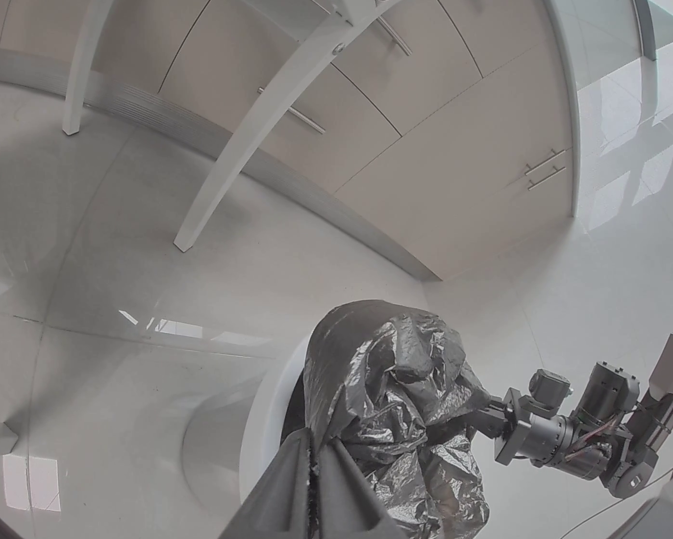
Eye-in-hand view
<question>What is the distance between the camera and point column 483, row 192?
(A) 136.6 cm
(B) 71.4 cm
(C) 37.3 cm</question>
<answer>(B)</answer>
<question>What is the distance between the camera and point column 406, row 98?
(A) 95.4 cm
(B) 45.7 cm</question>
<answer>(B)</answer>
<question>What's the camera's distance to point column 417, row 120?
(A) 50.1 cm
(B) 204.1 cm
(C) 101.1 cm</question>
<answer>(A)</answer>
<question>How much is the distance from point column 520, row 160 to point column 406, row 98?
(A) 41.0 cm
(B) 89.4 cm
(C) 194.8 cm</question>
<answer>(A)</answer>
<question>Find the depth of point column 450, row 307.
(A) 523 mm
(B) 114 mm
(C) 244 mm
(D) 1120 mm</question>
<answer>(D)</answer>
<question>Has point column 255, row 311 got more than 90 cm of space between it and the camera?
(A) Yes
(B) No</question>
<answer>(B)</answer>
